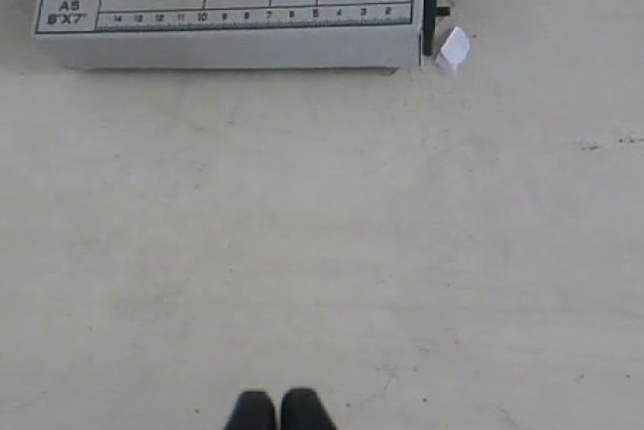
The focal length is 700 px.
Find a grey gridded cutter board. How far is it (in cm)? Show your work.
Pixel: (243, 10)
Endpoints: (38, 9), (421, 9)
Apparent size = 421 - 38 = 383 px
Physical size ~ 17.5 cm
Depth = focal length * physical size / apparent size = 700 * 17.5 / 383 = 32.0 cm
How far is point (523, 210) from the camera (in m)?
0.295
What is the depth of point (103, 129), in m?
0.350
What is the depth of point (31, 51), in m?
0.370
